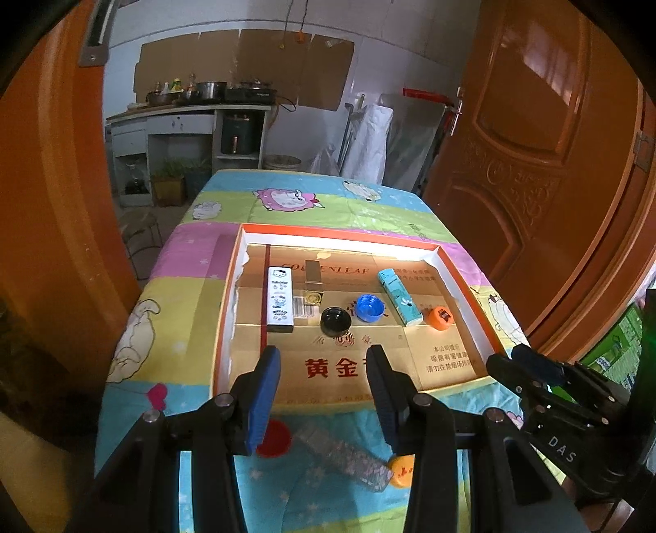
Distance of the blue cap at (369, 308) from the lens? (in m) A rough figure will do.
0.27 m
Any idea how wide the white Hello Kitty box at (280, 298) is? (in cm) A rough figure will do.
3 cm
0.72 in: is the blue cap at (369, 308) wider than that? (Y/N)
Y
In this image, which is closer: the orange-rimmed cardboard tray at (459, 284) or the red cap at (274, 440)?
the red cap
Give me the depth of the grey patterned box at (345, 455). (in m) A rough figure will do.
0.15 m
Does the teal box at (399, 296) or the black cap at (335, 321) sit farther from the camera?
the teal box
